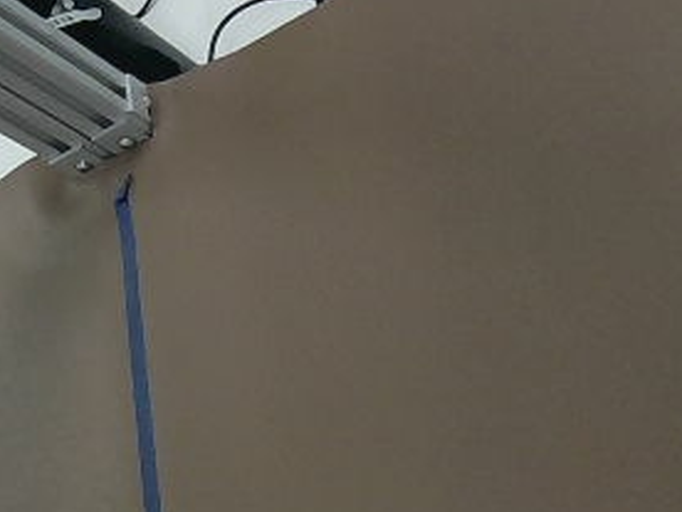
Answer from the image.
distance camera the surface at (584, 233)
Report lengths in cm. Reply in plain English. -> The depth of the surface at (584, 233) is 48.6 cm.
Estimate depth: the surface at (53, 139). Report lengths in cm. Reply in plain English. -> The range from the camera to the surface at (53, 139) is 62.4 cm.
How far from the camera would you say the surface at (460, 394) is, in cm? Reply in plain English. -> The surface at (460, 394) has a depth from the camera of 49.0 cm.
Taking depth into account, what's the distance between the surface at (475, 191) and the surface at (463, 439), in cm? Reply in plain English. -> As the crow flies, the surface at (475, 191) to the surface at (463, 439) is 11.1 cm.
